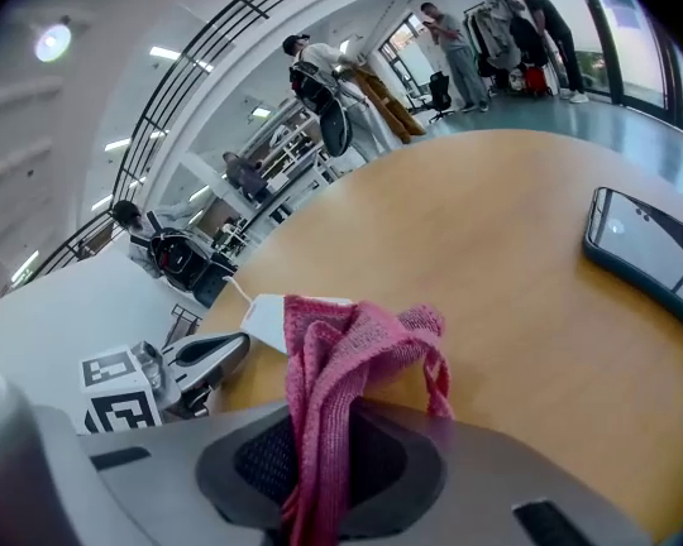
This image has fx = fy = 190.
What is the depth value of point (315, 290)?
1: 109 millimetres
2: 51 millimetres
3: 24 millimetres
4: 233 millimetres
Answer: 4: 233 millimetres
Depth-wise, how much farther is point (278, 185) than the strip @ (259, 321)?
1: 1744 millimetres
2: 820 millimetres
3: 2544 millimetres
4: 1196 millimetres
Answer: 4: 1196 millimetres
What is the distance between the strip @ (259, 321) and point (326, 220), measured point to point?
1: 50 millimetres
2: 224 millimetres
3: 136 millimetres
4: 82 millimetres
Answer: 2: 224 millimetres
